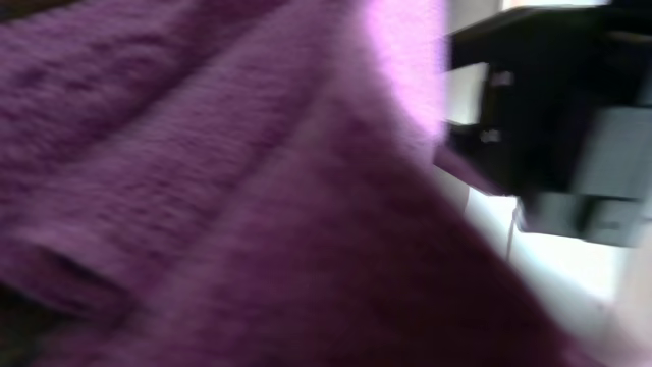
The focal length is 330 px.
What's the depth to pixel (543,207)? About 10.5 cm
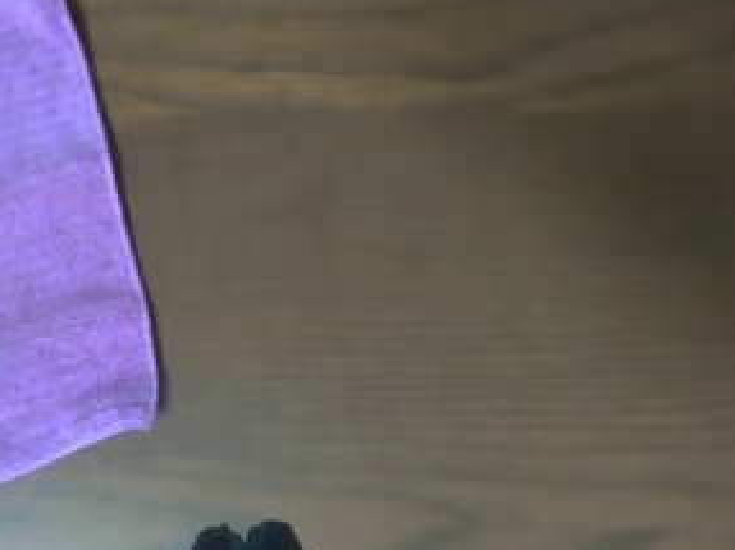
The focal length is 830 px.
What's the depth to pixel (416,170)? About 37.7 cm
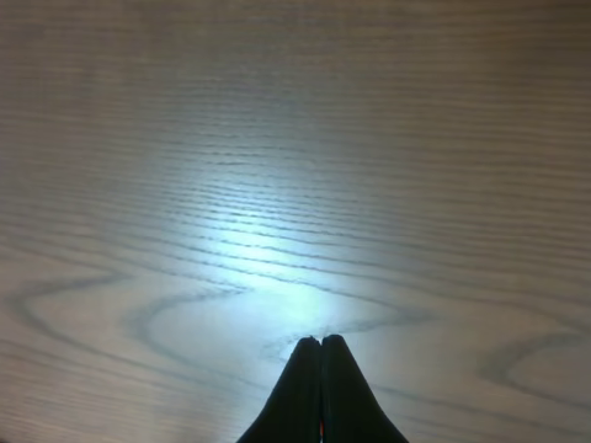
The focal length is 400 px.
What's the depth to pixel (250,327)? About 26.2 cm
